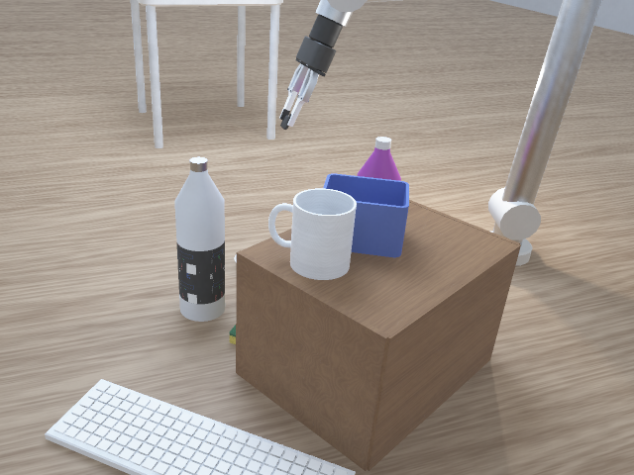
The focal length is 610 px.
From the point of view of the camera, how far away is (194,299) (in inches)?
44.08

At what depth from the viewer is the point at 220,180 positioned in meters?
1.73

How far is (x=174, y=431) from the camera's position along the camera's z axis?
2.889 feet

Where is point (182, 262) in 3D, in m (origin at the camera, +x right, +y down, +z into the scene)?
(-0.245, 0.046, 1.093)

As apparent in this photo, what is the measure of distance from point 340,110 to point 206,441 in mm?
1736

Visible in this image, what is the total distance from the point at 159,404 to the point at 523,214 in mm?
871

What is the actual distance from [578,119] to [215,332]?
1.94 m

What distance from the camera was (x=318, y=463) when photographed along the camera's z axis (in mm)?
853

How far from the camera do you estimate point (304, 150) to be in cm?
197.7

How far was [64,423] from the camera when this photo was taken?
0.88 m

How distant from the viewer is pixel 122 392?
94.2 cm

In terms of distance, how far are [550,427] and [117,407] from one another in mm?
676

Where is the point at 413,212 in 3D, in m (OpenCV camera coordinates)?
(0.169, -0.044, 1.076)

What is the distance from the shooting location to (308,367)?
34.70 inches

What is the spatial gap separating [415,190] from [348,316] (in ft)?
3.35

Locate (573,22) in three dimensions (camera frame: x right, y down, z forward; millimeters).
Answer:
(484, -409, 1177)

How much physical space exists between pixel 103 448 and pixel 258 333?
0.28 metres

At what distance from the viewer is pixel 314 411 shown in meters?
0.91
